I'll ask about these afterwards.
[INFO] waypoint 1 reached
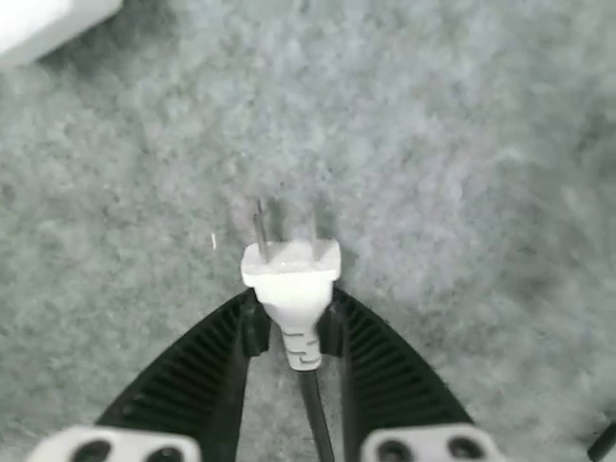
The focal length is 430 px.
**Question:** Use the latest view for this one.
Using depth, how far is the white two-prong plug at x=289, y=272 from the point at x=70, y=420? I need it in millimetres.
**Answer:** About 98 mm apart.

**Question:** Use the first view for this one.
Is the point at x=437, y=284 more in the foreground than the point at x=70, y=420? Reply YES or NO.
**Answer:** YES.

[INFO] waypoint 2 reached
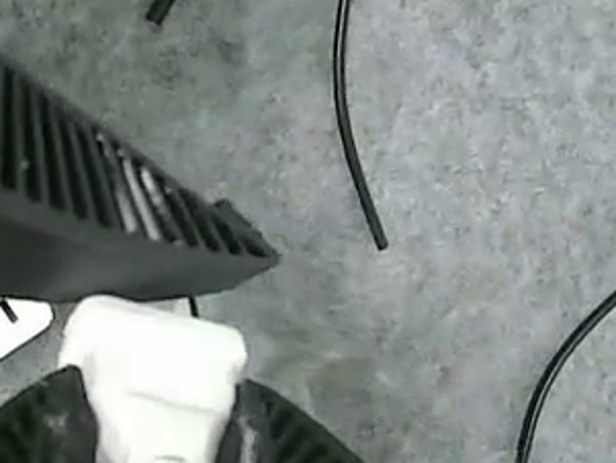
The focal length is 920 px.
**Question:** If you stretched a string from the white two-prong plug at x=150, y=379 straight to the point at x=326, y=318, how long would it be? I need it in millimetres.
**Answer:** Estimated: 159 mm.

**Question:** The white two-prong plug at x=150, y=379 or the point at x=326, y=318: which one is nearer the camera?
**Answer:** Closer: the white two-prong plug at x=150, y=379

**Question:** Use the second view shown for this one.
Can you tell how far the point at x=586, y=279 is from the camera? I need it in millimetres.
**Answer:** Looks like 312 mm.

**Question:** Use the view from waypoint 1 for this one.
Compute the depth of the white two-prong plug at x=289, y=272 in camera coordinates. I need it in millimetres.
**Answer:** About 106 mm from the camera.

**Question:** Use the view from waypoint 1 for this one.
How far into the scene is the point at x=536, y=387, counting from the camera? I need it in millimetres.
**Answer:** 130 mm.

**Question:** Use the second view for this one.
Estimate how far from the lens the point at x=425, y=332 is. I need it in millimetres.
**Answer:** Close to 288 mm.

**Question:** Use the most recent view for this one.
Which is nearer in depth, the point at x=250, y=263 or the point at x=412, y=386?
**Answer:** That would be the point at x=250, y=263.

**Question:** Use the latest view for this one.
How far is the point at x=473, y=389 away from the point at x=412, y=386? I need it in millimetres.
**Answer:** Approximately 22 mm.

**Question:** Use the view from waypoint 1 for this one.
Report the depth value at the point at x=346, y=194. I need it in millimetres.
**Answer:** That's 105 mm.

